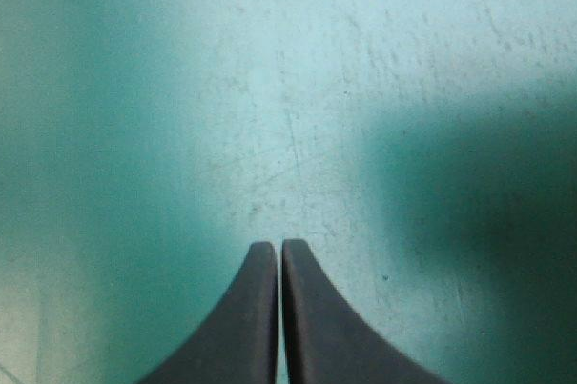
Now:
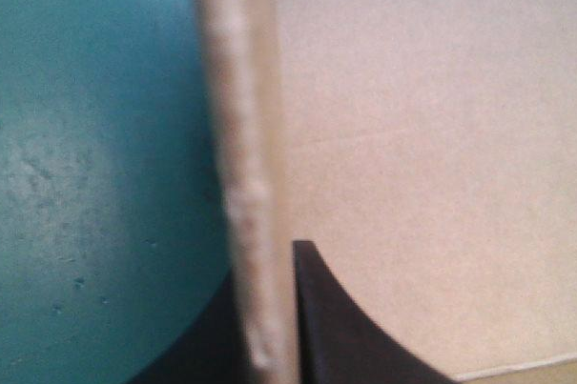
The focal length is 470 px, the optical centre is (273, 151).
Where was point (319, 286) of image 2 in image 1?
on the gripper
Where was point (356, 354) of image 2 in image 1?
on the gripper
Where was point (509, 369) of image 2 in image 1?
out of view
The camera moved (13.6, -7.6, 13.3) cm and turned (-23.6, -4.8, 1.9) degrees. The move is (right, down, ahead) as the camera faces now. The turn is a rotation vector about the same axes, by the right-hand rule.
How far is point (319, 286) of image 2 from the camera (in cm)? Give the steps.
In image 1: it moves with the camera, so can't triangulate
Depth by eye ≈ 9.2 cm
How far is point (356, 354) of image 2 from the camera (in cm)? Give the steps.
In image 1: it moves with the camera, so can't triangulate
Depth by eye ≈ 6.9 cm
